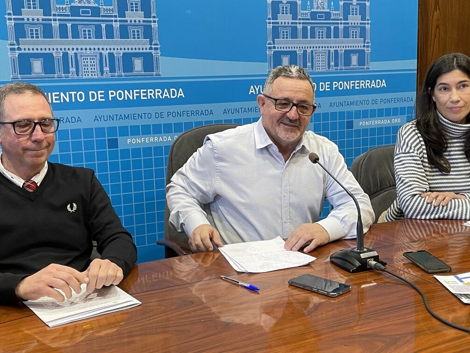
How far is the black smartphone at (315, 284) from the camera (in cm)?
146.6
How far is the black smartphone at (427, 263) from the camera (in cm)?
161.7
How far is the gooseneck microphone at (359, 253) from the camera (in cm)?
162.5
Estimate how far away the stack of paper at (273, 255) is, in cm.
172.0
